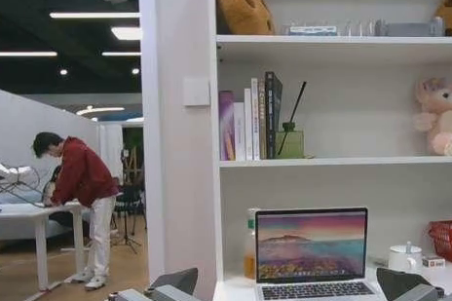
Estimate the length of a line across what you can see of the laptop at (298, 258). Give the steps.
Physical span ≈ 29.5 cm
Endpoints: (257, 259), (366, 257)
Span in the image = √((366 − 257)² + (259 − 257)²) = 109 px
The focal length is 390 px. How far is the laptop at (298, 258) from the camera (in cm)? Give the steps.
Depth = focal length × physical span / span in the image = 390 × 29.5 / 109 = 105.6 cm
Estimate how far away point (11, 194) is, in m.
3.780
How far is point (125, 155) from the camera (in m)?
5.286
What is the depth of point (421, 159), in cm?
110.6
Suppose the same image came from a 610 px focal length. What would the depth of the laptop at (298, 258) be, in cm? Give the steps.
Depth = focal length × physical span / span in the image = 610 × 29.5 / 109 = 165.1 cm
